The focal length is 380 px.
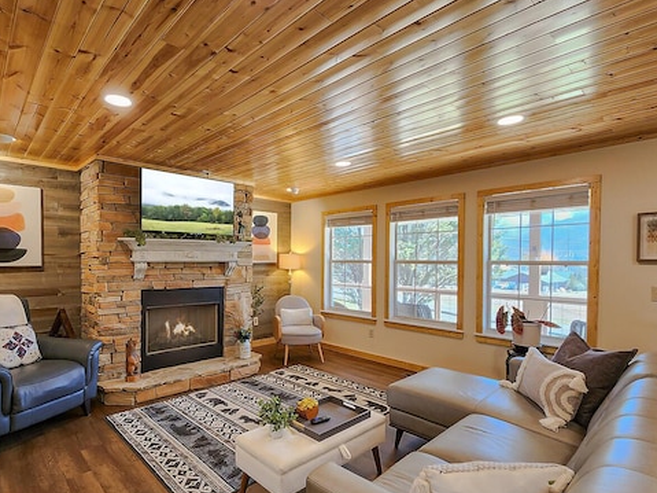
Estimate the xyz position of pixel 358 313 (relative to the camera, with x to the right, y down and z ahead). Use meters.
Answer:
(0.41, 1.01, 5.63)

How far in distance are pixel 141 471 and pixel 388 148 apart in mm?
3301

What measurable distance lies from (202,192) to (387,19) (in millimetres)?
3065

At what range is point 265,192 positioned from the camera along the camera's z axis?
19.4ft

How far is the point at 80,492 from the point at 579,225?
15.0 feet

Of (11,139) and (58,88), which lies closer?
(58,88)

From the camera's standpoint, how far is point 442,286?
4819 millimetres

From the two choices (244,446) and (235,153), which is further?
(235,153)

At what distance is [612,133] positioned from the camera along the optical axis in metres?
3.52

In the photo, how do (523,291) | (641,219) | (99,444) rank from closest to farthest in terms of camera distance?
(99,444) < (641,219) < (523,291)

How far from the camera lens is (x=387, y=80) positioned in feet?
7.49

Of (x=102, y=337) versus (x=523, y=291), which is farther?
(x=523, y=291)

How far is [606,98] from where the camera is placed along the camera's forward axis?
2.73 meters

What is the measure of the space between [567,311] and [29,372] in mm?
4868

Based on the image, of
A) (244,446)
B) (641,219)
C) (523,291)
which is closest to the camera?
(244,446)

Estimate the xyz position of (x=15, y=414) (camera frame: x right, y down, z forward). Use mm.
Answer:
(-2282, 1219, 2436)

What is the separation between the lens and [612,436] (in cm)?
142

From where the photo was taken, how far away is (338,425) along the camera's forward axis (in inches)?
86.3

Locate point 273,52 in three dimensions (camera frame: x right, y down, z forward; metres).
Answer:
(-0.29, -0.97, 1.93)

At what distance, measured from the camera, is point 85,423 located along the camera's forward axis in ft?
9.62

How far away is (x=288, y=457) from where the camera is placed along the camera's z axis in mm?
1862

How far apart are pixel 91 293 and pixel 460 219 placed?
4171 millimetres

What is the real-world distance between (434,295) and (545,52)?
3.23 metres
